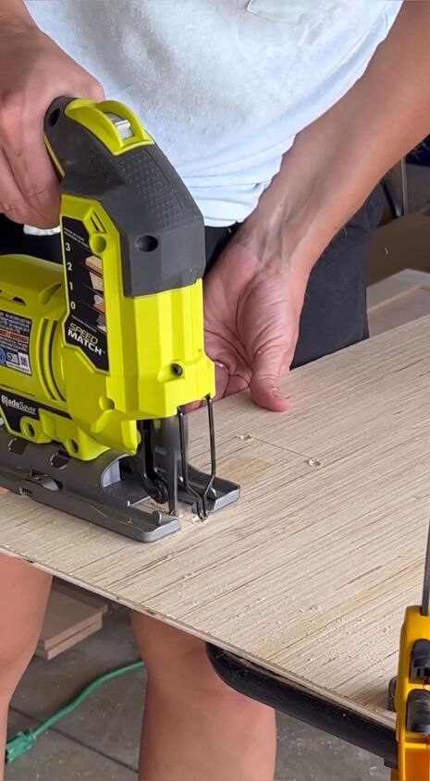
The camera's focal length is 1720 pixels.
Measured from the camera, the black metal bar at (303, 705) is 920 millimeters away.
